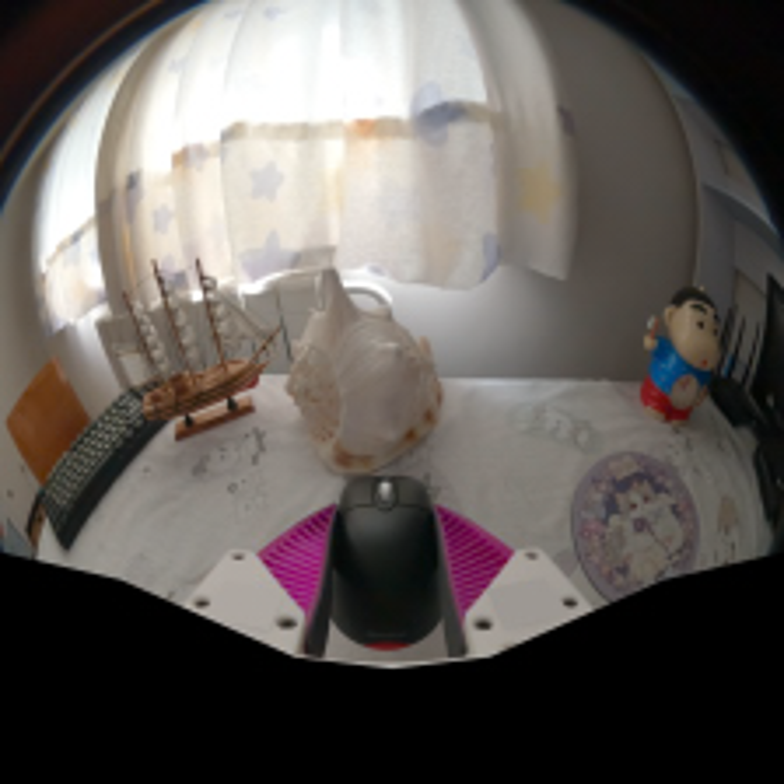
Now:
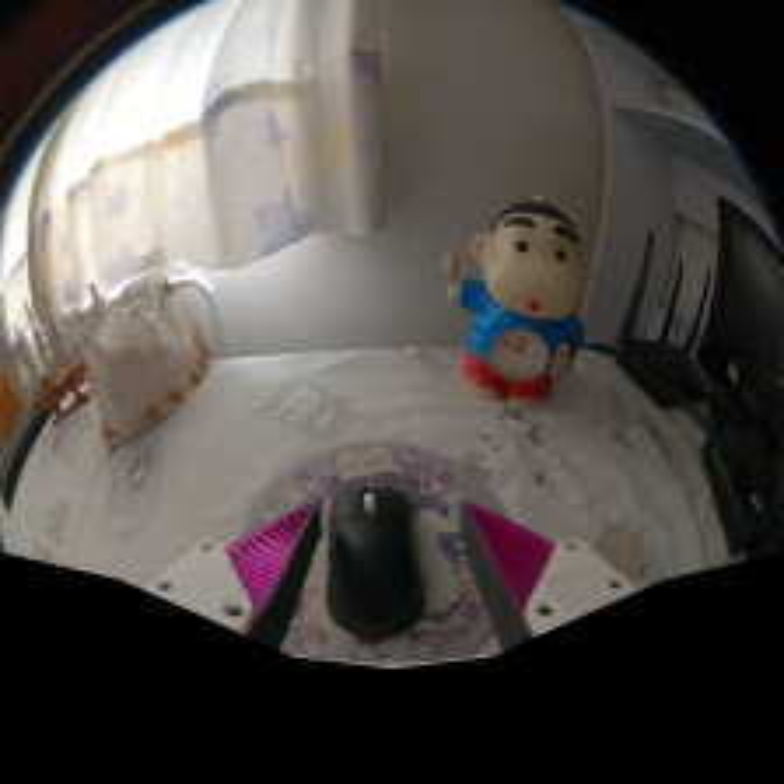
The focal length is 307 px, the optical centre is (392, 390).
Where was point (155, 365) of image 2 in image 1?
[423, 382]
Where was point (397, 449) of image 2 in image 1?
[635, 456]
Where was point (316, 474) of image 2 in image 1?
[603, 478]
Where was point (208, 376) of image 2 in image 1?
[446, 396]
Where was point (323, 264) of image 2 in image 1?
[503, 294]
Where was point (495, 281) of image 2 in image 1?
[683, 343]
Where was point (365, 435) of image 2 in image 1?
[615, 448]
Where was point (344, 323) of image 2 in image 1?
[509, 350]
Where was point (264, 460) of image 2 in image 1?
[560, 472]
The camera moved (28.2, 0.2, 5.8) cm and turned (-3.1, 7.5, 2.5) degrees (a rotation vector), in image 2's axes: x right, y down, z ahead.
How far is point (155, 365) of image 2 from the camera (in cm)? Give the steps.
Same point in image 1: (423, 382)
Lens distortion: too large to triangulate
Depth by eye ≈ 29.3 cm
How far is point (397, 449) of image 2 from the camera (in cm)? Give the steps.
Same point in image 1: (635, 456)
Lens distortion: too large to triangulate
Depth by eye ≈ 29.0 cm
